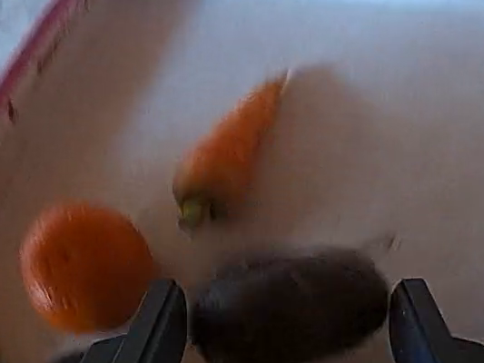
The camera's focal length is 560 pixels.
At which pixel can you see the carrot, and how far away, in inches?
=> x=235, y=146, 6.8 inches
